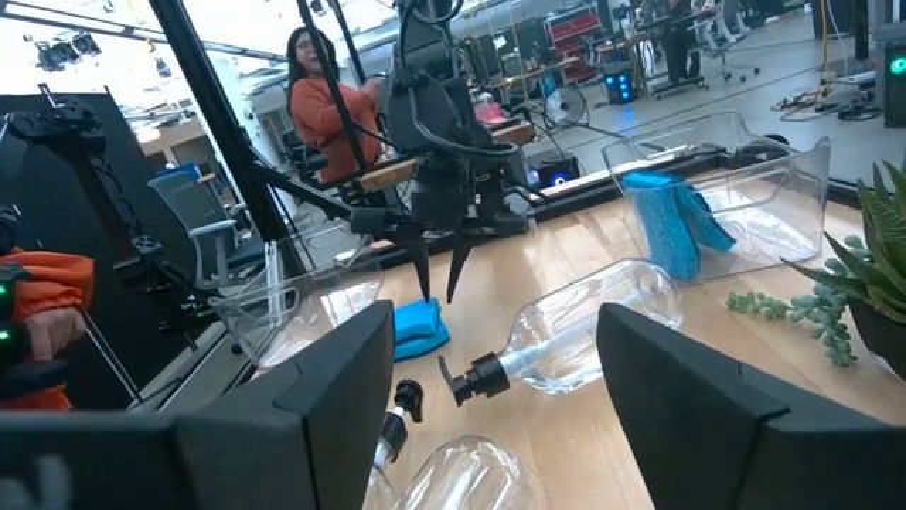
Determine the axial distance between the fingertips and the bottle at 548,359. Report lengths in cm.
20.6 centimeters.

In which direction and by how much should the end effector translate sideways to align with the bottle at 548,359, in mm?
Right 64 millimeters.

